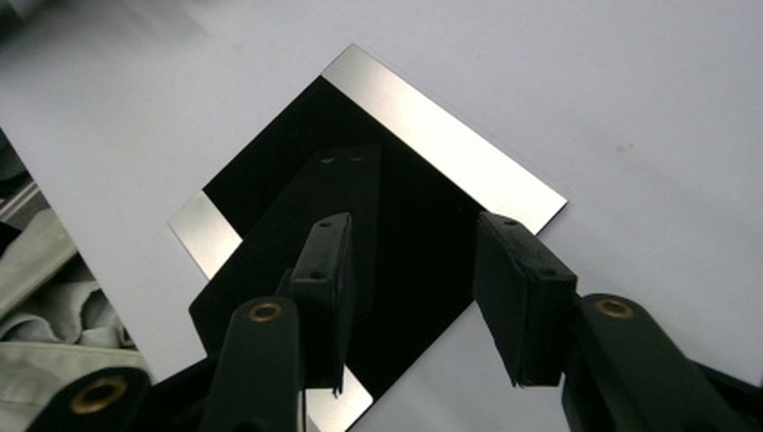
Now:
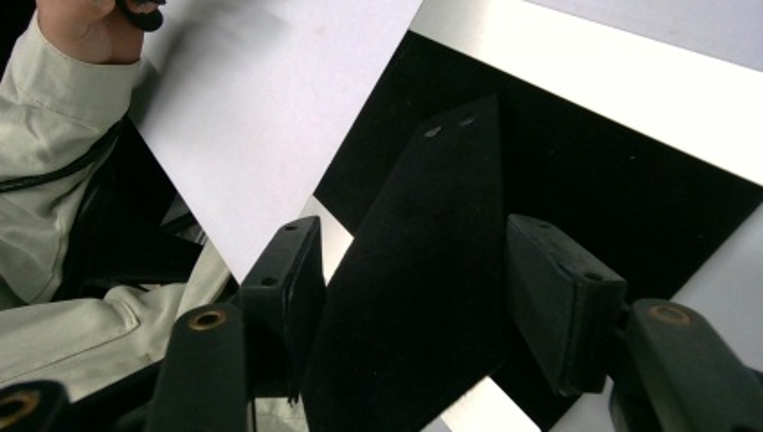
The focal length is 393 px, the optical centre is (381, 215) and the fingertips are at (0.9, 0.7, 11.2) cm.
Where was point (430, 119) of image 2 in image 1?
[327, 150]
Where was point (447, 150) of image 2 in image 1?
[338, 176]
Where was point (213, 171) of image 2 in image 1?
[79, 145]
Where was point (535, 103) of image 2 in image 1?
[405, 159]
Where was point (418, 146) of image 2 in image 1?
[314, 168]
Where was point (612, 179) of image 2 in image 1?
[446, 221]
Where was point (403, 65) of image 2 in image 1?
[311, 102]
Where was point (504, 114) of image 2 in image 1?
[383, 160]
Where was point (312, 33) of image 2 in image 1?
[228, 46]
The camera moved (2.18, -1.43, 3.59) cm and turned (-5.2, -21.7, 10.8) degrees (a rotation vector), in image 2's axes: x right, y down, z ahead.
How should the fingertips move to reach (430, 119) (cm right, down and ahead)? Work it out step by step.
Match in image 1: (327, 150)
Lens distortion: small
With the camera's turn undone = (327, 150) rotated by (5.2, 21.7, -10.8) degrees = (462, 109)
Shift in x = 462 − 430 = 32 px
Pixels from centre = 462 − 381 = 81 px
Depth = (focal length × move right − pixels from centre × move ahead) ÷ shift = (393 × 2.18 − 81 × 3.59) ÷ 32 = (856.74 − 290.79) ÷ 32 = 565.95 ÷ 32 = 17.7 cm
Right of the camera = (x − centre x) × depth ÷ focal length = (430 − 381) × 17.7 ÷ 393 = 2.2 cm
Down from the camera = (y − centre y) × depth ÷ focal length = (119 − 215) × 17.7 ÷ 393 = -4.3 cm
From the fingertips = (right, down, depth) − fingertips = (2.2, -4.3, 17.7) − (0.9, 0.7, 11.2) = (1.3, -5.0, 6.5) cm
Would closing now pinch that exact spot? no
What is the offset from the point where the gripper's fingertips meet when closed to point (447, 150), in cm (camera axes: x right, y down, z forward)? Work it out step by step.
Match in image 1: (338, 176)
Lens distortion: small
With the camera's turn undone = (338, 176) rotated by (5.2, 21.7, -10.8) degrees = (479, 132)
Shift in x = 479 − 447 = 32 px
Pixels from centre = 479 − 381 = 98 px
Depth = (focal length × move right − pixels from centre × move ahead) ÷ shift = (393 × 2.18 − 98 × 3.59) ÷ 32 = (856.74 − 351.82) ÷ 32 = 504.92 ÷ 32 = 15.8 cm
Right of the camera = (x − centre x) × depth ÷ focal length = (447 − 381) × 15.8 ÷ 393 = 2.7 cm
Down from the camera = (y − centre y) × depth ÷ focal length = (150 − 215) × 15.8 ÷ 393 = -2.6 cm
From the fingertips = (right, down, depth) − fingertips = (2.7, -2.6, 15.8) − (0.9, 0.7, 11.2) = (1.8, -3.3, 4.6) cm
Would closing now pinch that exact spot? no
